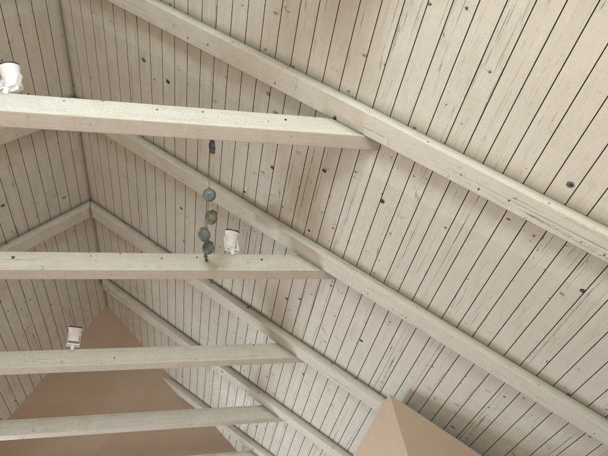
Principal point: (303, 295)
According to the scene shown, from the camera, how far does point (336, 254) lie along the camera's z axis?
2.01 metres

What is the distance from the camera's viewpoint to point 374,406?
7.72 ft

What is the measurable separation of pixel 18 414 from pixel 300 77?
2874 mm

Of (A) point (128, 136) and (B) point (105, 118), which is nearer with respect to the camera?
(B) point (105, 118)

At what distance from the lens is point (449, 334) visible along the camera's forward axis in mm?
1852

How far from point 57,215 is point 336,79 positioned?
178cm

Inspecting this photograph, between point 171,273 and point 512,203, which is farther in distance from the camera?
point 171,273

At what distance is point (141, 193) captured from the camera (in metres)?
2.52

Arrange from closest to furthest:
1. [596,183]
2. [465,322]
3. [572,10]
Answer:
1. [572,10]
2. [596,183]
3. [465,322]

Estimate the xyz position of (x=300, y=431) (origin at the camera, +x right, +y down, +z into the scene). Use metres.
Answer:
(-0.02, 0.75, 2.88)

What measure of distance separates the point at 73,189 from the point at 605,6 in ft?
7.91

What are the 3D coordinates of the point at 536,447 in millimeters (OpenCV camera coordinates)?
(882, 577, 1981)

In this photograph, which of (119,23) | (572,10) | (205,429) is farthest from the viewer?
(205,429)

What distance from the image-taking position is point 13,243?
2.53 metres

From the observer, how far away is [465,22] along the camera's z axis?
1297 mm

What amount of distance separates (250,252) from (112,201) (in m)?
0.92

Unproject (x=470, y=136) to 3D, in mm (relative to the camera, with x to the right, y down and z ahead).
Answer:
(462, -443, 1450)

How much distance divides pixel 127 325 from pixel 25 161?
139 cm

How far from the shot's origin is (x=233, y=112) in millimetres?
1544

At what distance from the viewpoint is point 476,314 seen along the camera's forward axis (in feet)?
5.86

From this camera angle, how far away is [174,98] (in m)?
2.03

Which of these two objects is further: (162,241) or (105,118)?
(162,241)

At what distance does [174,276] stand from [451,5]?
1.24 meters
